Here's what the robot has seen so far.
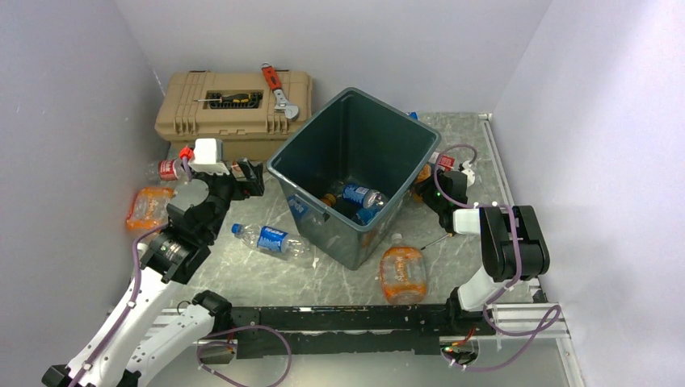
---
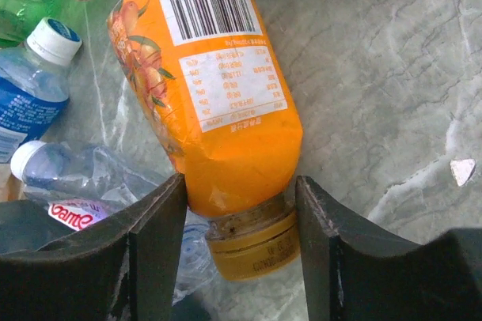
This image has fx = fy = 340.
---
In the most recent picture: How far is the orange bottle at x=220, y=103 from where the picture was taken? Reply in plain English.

11.8 cm, roughly.

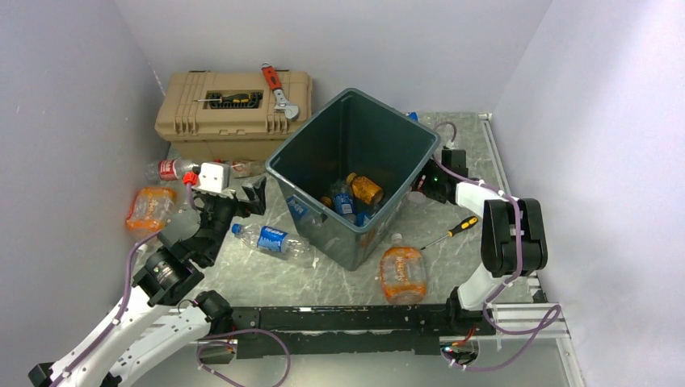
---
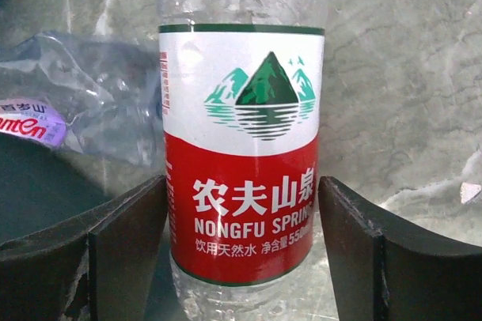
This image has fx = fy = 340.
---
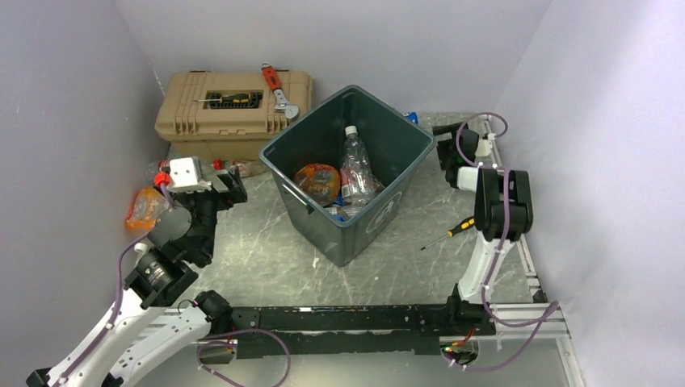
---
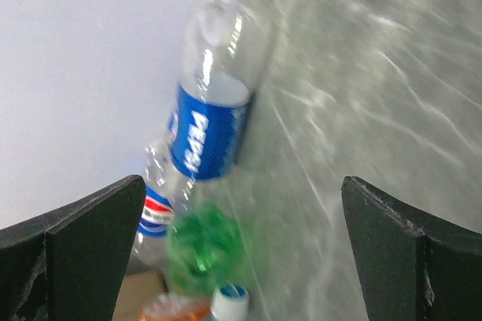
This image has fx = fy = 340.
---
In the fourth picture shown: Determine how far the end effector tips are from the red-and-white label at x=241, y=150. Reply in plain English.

Around 4.4 cm to the red-and-white label at x=241, y=150.

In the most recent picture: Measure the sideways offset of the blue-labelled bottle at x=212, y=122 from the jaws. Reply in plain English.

Just about 2.9 cm to the left.

